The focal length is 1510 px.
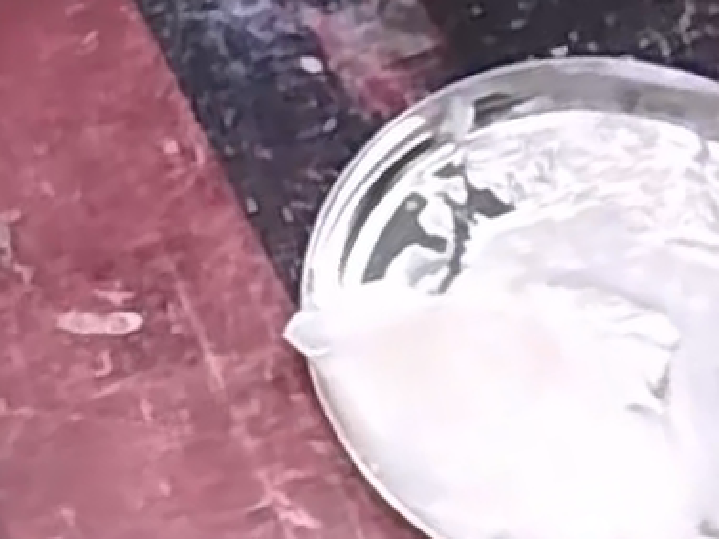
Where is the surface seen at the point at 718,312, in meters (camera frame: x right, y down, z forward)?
(0.079, 0.009, 0.337)

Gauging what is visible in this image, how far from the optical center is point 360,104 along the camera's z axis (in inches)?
14.50

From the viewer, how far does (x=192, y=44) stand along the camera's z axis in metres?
0.377

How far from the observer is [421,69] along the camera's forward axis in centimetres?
37.3

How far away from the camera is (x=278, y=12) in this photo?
382 millimetres

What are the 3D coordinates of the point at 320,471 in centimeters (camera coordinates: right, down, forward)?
(-0.8, 4.3, 32.1)

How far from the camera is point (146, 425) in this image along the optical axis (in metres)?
0.324

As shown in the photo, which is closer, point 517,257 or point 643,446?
point 643,446

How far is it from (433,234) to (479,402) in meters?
0.056

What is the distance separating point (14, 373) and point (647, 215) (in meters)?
0.149

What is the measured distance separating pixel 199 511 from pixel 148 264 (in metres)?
0.061

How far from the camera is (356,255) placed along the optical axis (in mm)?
345

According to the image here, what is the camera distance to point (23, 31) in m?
0.377

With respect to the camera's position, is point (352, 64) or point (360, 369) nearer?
point (360, 369)

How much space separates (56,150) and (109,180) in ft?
0.052

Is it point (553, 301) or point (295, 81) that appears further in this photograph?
point (295, 81)

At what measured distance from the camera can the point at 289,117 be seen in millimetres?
366

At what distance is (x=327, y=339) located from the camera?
0.314m

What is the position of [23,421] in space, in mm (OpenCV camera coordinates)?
(-73, 33, 324)

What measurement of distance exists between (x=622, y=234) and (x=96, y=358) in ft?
0.404

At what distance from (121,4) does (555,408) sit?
157 millimetres
